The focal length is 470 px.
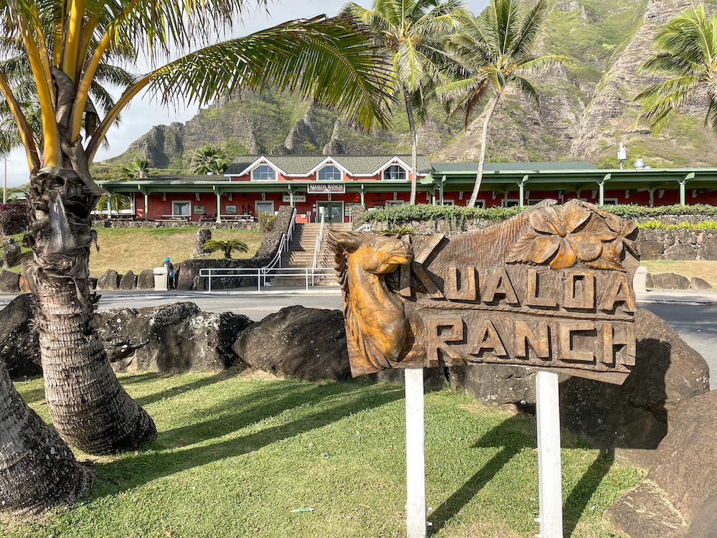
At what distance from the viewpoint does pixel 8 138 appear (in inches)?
1056

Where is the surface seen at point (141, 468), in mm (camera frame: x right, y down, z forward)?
(-1715, 1573, 3719)

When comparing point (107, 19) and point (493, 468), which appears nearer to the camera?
point (493, 468)

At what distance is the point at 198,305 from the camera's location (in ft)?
42.3

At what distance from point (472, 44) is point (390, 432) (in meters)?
24.2

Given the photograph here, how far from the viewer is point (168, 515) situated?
3.11m

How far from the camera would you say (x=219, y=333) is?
266 inches

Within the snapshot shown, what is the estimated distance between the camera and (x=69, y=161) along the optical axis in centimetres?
383

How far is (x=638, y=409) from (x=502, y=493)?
4.50 ft

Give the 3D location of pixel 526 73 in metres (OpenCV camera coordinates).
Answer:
(8.87, -10.31, 24.83)

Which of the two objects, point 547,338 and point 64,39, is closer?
point 547,338

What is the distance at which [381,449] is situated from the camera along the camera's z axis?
405cm

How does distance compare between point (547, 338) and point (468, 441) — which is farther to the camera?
point (468, 441)

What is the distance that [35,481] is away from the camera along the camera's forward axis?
292cm

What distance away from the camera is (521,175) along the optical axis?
27.9 metres

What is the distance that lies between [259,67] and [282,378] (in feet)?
12.4

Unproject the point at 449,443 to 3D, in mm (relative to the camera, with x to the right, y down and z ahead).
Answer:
(806, 1540, 4148)

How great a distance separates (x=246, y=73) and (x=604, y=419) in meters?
4.67

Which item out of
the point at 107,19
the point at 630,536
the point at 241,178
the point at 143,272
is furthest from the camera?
the point at 241,178

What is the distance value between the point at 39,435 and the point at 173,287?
52.7ft

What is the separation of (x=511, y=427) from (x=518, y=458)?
63 centimetres

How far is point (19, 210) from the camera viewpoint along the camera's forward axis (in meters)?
30.9

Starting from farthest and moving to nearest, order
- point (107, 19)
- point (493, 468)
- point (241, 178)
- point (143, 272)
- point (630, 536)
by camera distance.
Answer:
point (241, 178)
point (143, 272)
point (107, 19)
point (493, 468)
point (630, 536)
